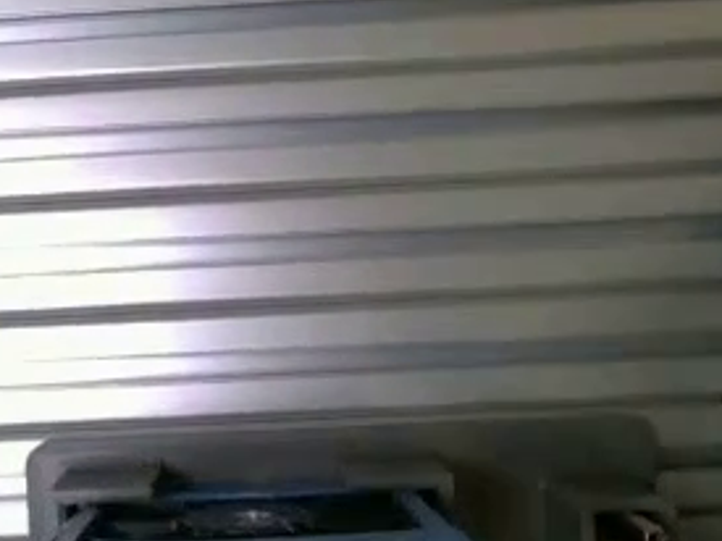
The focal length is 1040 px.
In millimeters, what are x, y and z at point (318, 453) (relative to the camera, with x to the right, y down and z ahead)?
(-15, 63, 355)

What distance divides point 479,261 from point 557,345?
4.0 cm

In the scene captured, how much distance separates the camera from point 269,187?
0.361 metres

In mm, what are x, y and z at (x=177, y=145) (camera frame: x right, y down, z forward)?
(-64, -43, 358)

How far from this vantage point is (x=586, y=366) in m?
0.373

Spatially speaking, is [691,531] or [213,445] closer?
[213,445]

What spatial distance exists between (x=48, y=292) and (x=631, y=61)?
21.6 centimetres

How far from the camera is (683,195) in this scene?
1.239 ft

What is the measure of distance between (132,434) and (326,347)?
7.4 cm

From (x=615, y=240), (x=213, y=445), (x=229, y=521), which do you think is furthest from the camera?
(x=615, y=240)

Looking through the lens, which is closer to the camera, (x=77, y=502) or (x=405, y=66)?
(x=77, y=502)

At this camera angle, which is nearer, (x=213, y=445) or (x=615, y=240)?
(x=213, y=445)

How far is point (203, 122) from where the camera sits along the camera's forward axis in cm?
35.9

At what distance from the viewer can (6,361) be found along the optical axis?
349 millimetres

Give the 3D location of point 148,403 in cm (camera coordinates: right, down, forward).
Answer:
(-7.4, 4.6, 35.3)

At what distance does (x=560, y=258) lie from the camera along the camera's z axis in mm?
372

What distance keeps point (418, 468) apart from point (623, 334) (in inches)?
3.62

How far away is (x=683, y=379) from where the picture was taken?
1.238 feet

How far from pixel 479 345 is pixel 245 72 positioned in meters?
0.124

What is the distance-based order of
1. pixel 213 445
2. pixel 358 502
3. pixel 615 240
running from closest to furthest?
pixel 358 502 < pixel 213 445 < pixel 615 240

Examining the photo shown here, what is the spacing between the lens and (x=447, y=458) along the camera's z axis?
14.22 inches

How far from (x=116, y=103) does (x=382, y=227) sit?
0.101m

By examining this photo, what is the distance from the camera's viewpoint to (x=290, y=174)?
1.187 feet
